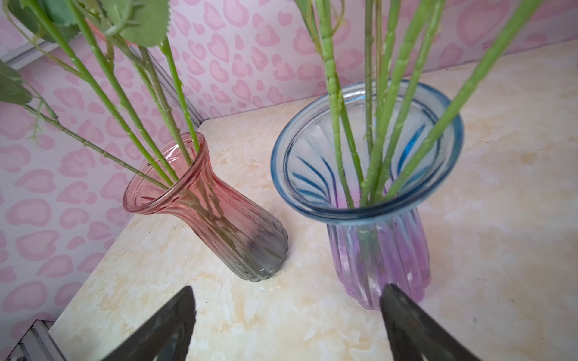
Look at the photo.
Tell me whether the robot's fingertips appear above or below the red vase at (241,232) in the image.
Below.
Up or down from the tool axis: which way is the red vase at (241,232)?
Down.
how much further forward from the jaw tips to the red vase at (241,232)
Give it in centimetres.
14.3 centimetres.
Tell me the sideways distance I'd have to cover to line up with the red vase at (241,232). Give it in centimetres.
Left: 5.6 centimetres.
